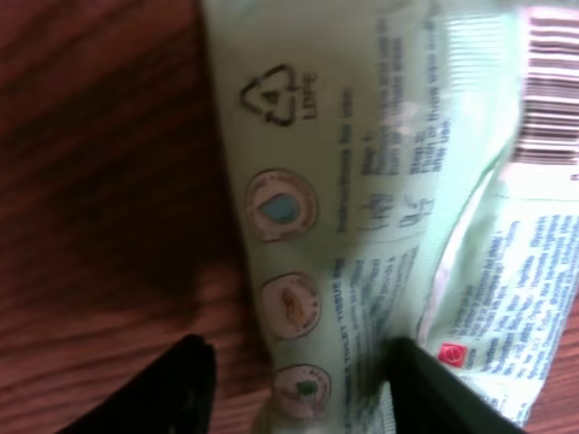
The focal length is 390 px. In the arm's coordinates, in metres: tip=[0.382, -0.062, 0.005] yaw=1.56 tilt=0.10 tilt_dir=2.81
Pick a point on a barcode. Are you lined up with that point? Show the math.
Barcode: at (568, 53)
Spot straight below the gripper: (294, 356)
Gap right in the picture ≈ 0.048 m
Gap up in the picture ≈ 0.070 m
Picture right, in the arm's axes = (cos(yaw), sin(yaw)) = (cos(1.56), sin(1.56)) = (0.011, 1.000)
Picture up, in the arm's axes = (-sin(yaw), cos(yaw)) = (-1.000, 0.011)
Move = gap right × picture right + gap up × picture up = 0.048 × (0.011, 1.000) + 0.070 × (-1.000, 0.011) = (-0.069, 0.049) m
Goal = tip + move = (0.382, -0.062) + (-0.069, 0.049) = (0.313, -0.013) m
Distance to move = √((-0.069)² + 0.049²) = 0.085 m
Lined up (within 0.02 m)? 0.085 ≥ 0.02, so no
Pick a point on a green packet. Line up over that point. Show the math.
Green packet: at (426, 115)
Spot straight below the gripper: (294, 356)
Gap right in the picture ≈ 0.022 m
Gap up in the picture ≈ 0.058 m
Picture right, in the arm's axes = (cos(yaw), sin(yaw)) = (cos(1.56), sin(1.56)) = (0.011, 1.000)
Picture up, in the arm's axes = (-sin(yaw), cos(yaw)) = (-1.000, 0.011)
Move = gap right × picture right + gap up × picture up = 0.022 × (0.011, 1.000) + 0.058 × (-1.000, 0.011) = (-0.058, 0.023) m
Goal = tip + move = (0.382, -0.062) + (-0.058, 0.023) = (0.324, -0.039) m
Distance to move = √((-0.058)² + 0.023²) = 0.062 m
Lined up already (within 0.02 m)? 0.062 ≥ 0.02, so no
